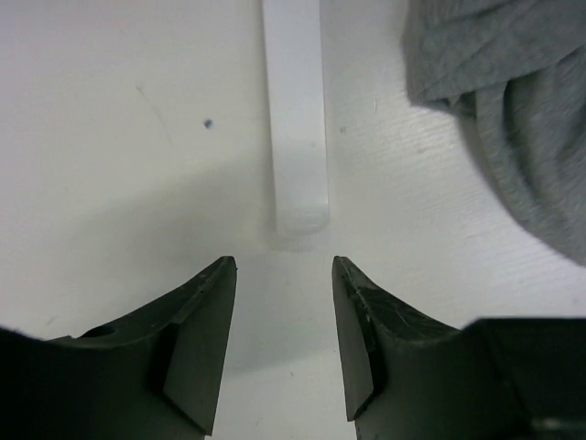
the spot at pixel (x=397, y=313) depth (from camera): 8.6 centimetres
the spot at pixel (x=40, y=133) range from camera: 22.4 centimetres
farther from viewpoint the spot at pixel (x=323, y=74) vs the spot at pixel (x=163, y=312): The spot at pixel (x=323, y=74)
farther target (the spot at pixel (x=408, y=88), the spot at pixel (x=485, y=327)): The spot at pixel (x=408, y=88)
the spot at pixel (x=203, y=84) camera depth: 20.6 centimetres
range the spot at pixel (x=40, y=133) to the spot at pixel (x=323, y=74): 18.1 centimetres
